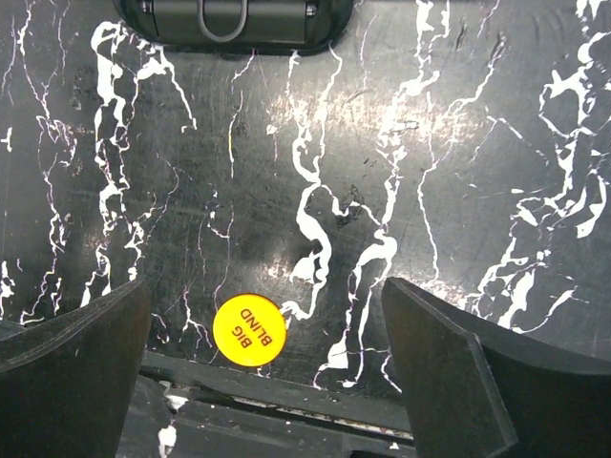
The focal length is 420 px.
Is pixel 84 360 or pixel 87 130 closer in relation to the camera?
pixel 84 360

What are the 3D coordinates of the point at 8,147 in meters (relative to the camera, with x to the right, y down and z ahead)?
(-0.206, -0.057, 0.269)

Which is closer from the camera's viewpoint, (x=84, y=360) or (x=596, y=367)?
(x=596, y=367)

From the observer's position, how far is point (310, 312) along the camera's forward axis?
271 millimetres

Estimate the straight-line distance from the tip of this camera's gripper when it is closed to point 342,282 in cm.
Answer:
12.5

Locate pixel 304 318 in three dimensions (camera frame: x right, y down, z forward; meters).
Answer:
(-0.001, 0.058, 0.272)

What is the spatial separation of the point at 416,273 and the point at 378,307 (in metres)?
0.032

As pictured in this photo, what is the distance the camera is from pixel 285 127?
258mm

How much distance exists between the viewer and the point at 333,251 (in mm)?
265

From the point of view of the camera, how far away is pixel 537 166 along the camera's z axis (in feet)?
0.828

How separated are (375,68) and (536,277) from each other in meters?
0.159

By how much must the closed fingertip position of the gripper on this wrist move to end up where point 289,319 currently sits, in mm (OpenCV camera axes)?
(3, 39, 124)

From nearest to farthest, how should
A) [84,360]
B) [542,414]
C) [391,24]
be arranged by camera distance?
1. [542,414]
2. [84,360]
3. [391,24]

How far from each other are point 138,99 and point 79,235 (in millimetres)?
101

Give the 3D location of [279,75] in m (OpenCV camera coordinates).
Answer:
(-0.017, -0.094, 0.254)

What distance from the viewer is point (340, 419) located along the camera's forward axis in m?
0.282

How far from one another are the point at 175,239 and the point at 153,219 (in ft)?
0.064

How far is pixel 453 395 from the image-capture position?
0.095 metres

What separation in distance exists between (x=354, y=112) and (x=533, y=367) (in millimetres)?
207

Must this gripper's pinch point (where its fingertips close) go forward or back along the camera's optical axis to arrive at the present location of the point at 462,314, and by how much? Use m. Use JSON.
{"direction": "back", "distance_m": 0.040}

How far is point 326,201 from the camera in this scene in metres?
0.262

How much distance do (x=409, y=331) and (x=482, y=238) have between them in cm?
15.8

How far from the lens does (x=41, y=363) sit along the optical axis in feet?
0.243

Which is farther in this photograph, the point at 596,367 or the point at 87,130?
the point at 87,130

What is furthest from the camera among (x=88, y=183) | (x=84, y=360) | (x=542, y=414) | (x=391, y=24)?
(x=88, y=183)

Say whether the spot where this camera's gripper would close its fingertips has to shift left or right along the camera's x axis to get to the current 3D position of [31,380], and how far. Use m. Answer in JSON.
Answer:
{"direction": "left", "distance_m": 0.036}

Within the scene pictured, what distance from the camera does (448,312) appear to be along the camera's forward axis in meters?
0.108
